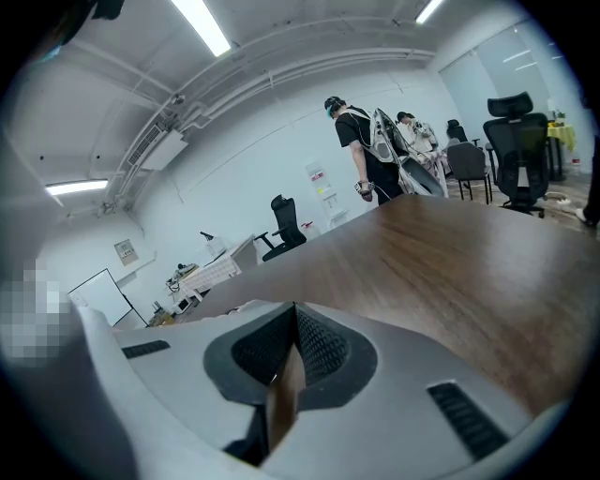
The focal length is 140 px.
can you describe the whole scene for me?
a grey gripper with dark textured jaws is in the foreground, at the edge of a brown wooden table. behind it is a bright room with white walls, ceiling pipes, strip lights and several chairs. a person in black wearing a cap and carrying something on their back stands past the table, with others further back.
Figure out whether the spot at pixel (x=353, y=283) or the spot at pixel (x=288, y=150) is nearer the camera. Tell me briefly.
The spot at pixel (x=353, y=283), I think.
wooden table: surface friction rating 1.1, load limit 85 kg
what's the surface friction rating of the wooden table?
the table's surface friction rating is 1.1.
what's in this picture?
a fisheye view from a gripper over a brown wooden table in a white-walled office, with people and black chairs in the background.
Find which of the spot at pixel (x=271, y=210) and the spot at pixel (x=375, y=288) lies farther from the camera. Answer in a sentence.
My answer is the spot at pixel (x=271, y=210).
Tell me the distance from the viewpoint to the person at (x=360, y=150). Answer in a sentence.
It's 0.93 m away.
